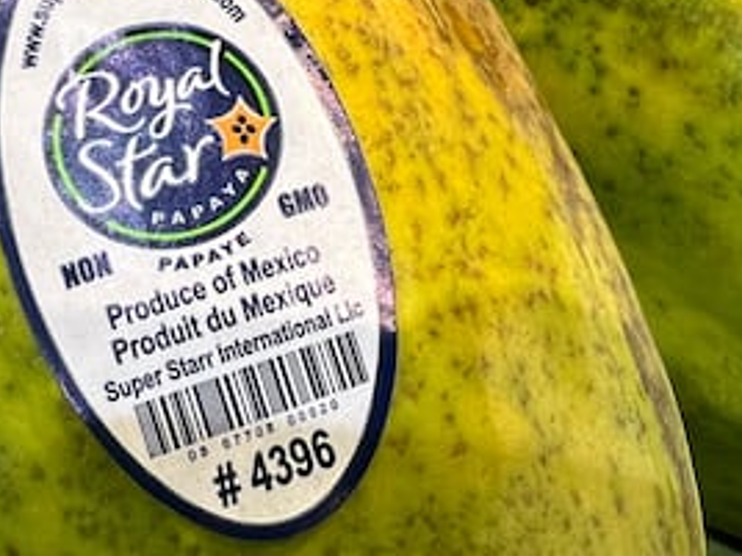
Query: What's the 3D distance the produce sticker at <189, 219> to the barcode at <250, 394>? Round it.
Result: I get 2 cm.
